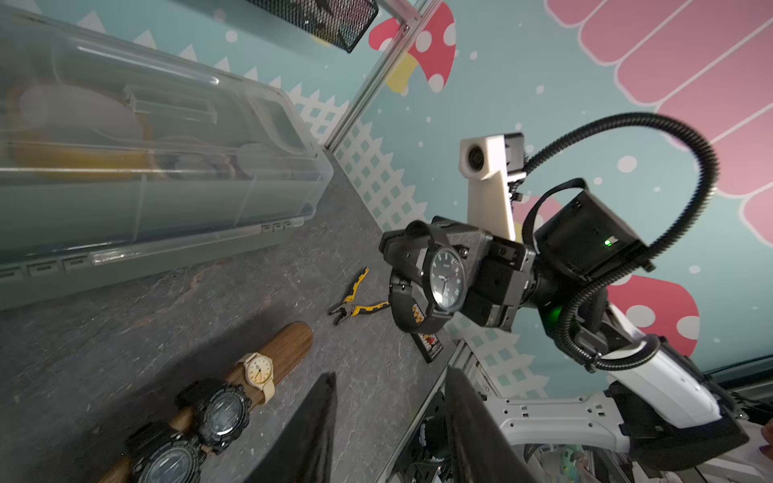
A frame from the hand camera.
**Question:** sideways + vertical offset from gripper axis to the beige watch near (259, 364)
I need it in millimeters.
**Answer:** The gripper should go 161 millimeters left and 195 millimeters down.

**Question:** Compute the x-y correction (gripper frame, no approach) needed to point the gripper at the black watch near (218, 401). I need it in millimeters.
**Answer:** It's 178 millimeters left and 183 millimeters down.

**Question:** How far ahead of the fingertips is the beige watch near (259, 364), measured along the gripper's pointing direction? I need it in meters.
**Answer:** 0.166 meters ahead.

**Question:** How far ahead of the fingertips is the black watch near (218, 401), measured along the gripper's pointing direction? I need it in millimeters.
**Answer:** About 115 millimeters along the axis.

